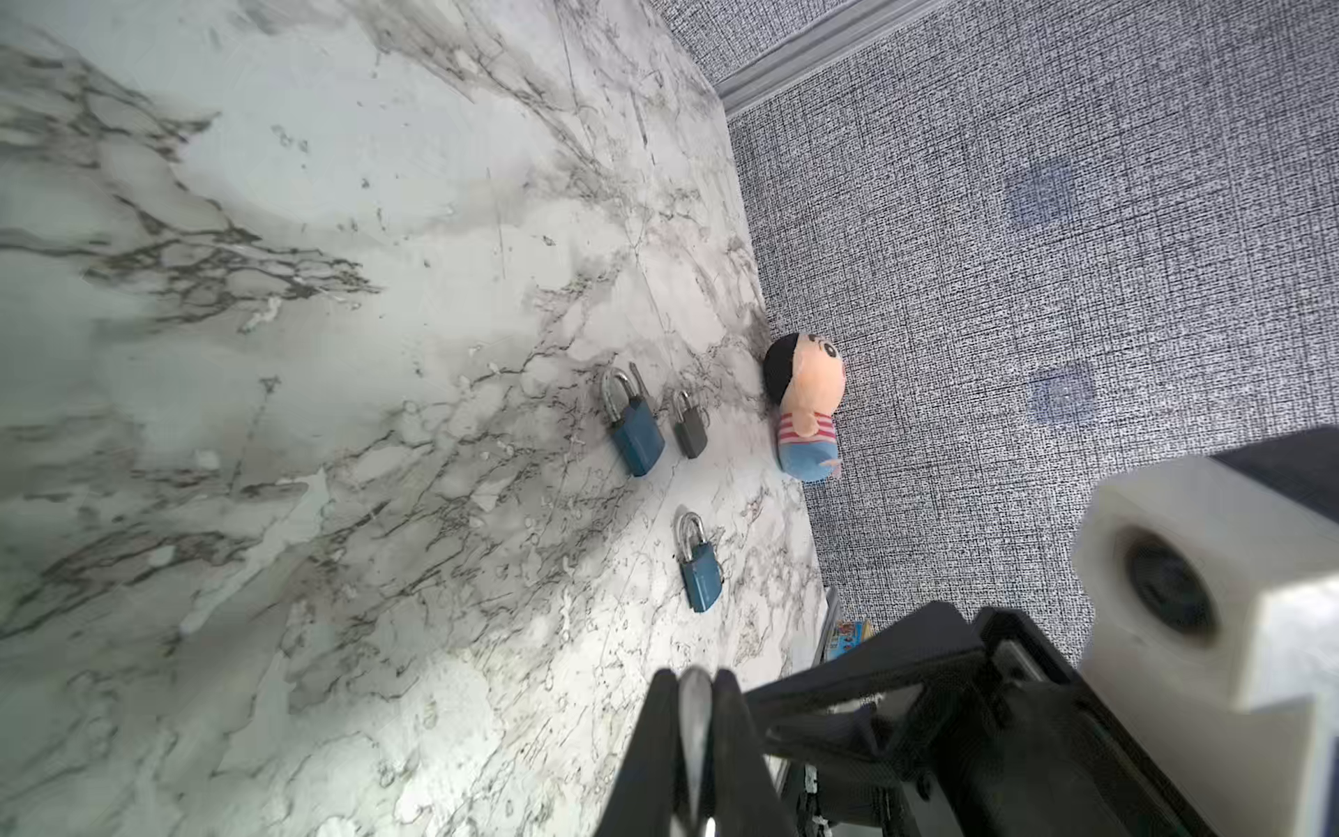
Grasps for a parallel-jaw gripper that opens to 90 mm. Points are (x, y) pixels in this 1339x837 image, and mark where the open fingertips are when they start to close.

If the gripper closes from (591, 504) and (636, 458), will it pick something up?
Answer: No

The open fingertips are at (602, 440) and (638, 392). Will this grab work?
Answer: Yes

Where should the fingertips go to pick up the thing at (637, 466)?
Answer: [[587, 369], [654, 469]]

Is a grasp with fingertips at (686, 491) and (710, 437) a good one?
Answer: No

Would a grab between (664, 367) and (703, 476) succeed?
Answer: Yes

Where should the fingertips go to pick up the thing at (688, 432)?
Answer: [[669, 462], [698, 401]]

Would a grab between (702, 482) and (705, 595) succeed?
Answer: No

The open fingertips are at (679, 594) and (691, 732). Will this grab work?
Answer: No

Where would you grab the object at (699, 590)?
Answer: [[688, 516], [703, 633]]

